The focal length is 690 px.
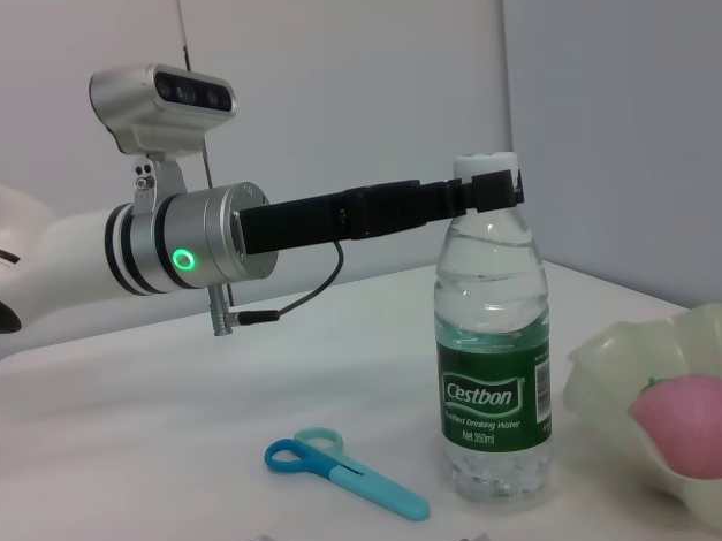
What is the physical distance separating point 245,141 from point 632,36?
40.2 cm

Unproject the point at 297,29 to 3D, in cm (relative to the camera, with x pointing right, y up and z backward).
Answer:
(-6.8, 26.0, -75.6)

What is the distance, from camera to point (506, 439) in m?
0.344

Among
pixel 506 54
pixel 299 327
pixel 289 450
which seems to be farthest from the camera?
pixel 506 54

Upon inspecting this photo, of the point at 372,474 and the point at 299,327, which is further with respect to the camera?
the point at 299,327

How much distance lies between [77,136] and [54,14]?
4.53 inches

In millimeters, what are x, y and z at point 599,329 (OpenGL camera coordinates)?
(202, -50, -593)

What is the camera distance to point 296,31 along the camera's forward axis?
0.756 m

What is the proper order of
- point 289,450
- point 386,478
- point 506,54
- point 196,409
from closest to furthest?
1. point 386,478
2. point 289,450
3. point 196,409
4. point 506,54

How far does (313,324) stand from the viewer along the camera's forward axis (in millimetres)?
697

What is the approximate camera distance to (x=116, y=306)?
757 millimetres

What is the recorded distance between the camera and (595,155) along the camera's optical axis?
708mm

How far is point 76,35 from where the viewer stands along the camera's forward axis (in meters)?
0.687

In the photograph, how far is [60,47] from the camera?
2.242 feet

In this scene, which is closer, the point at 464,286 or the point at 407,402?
the point at 464,286

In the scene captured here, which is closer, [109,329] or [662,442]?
[662,442]

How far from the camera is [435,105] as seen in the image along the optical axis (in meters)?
0.821

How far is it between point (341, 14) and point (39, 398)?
0.491m

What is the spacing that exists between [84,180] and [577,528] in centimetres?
57.8

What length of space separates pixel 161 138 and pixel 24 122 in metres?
0.370

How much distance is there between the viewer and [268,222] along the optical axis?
1.184 feet

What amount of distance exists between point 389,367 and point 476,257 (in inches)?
9.79

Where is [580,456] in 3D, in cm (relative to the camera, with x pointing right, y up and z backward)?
(12.9, -11.0, -41.2)
